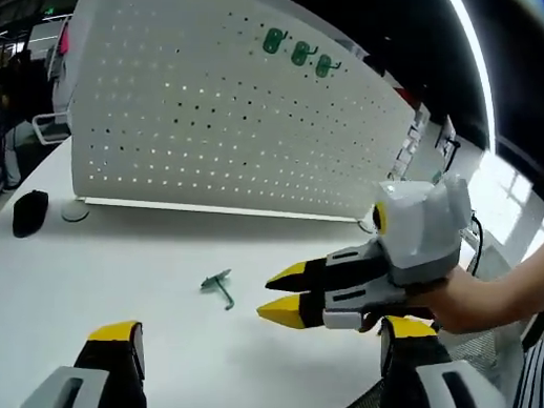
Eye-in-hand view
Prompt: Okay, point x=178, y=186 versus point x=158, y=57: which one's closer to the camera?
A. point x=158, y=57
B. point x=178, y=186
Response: A

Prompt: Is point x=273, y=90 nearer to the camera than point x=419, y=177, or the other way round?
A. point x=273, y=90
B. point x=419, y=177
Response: A

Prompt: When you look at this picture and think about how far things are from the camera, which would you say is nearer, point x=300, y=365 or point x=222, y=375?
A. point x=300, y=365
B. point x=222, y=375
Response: B

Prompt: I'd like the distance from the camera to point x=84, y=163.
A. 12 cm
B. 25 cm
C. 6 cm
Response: B

